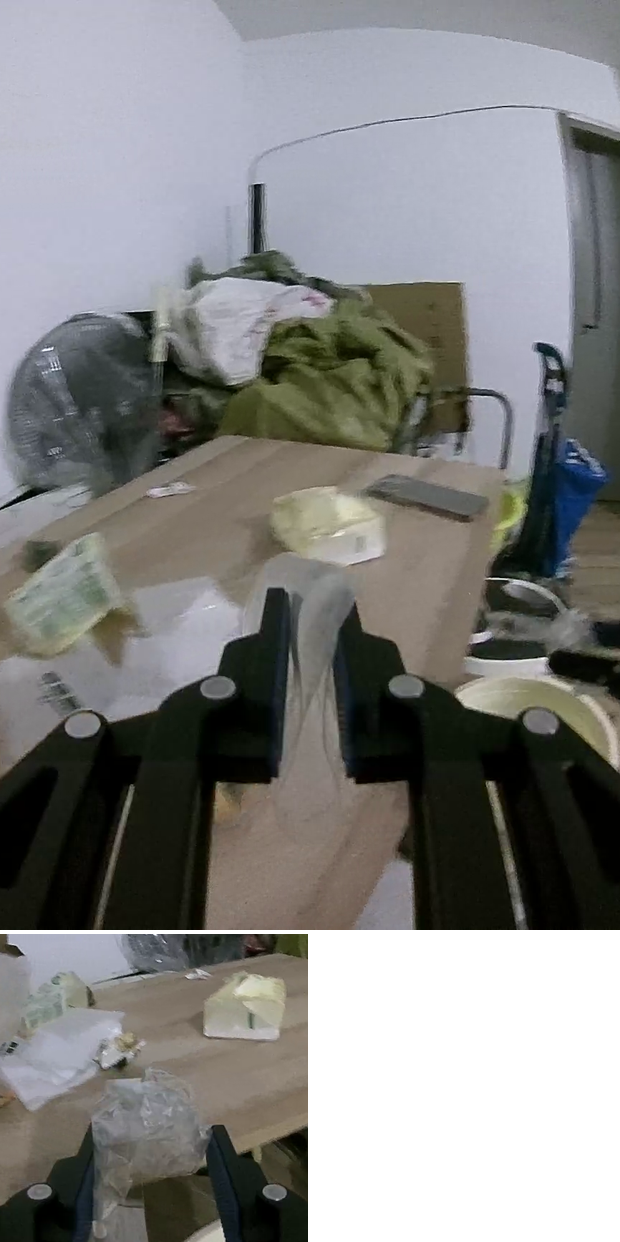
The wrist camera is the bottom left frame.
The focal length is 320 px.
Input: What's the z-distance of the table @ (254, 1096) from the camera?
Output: 26.9 cm
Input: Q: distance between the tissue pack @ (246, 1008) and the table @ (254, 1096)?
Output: 12.2 cm
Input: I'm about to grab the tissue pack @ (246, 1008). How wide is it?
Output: 9.7 cm
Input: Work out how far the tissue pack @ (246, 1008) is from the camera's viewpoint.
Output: 35.1 cm
